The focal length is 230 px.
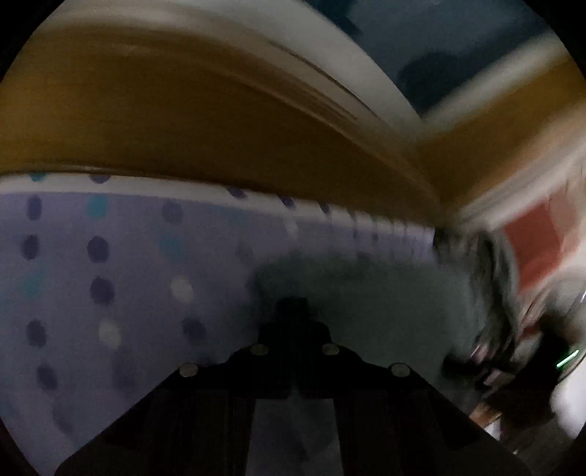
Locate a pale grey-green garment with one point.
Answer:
[385, 293]

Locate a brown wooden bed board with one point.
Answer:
(183, 121)

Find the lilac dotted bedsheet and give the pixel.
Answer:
(110,256)

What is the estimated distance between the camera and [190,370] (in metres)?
0.069

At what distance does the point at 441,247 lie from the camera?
0.368 m
